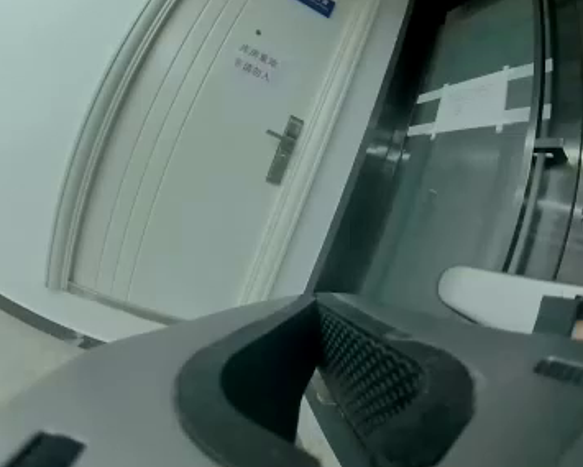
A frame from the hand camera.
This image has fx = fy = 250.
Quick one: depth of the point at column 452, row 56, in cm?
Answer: 83
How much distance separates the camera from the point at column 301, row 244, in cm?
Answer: 125
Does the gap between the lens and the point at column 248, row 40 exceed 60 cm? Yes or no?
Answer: Yes.
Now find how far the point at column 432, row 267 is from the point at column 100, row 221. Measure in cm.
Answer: 139
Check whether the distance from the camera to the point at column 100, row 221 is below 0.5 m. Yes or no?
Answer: No.
